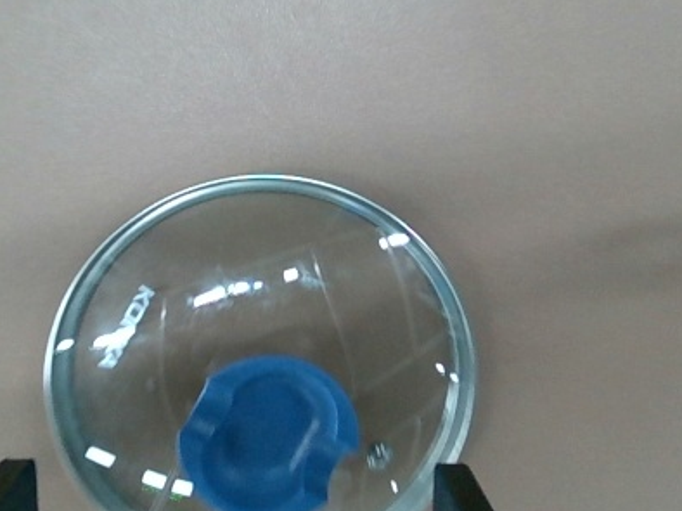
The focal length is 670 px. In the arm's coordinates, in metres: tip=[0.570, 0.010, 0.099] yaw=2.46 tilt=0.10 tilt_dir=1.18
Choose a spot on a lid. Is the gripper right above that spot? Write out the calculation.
Lid: pixel (276, 302)
Spot straight below the gripper: (244, 367)
Error right in the image ≈ 0.012 m
Error up in the image ≈ 0.011 m
Image right, in the arm's axes = (cos(yaw), sin(yaw)) = (cos(2.46), sin(2.46)) = (-0.777, 0.630)
Image up, in the arm's axes = (-sin(yaw), cos(yaw)) = (-0.630, -0.777)
Move = error right * image right + error up * image up = 0.012 * (-0.777, 0.630) + 0.011 * (-0.630, -0.777) = (-0.016, -0.001) m
Target = tip + move = (0.570, 0.010) + (-0.016, -0.001) = (0.554, 0.009) m
Distance to move = sqrt((-0.016)^2 + (-0.001)^2) = 0.016 m
Lined up (within 0.02 m)? 0.016 < 0.02, so yes
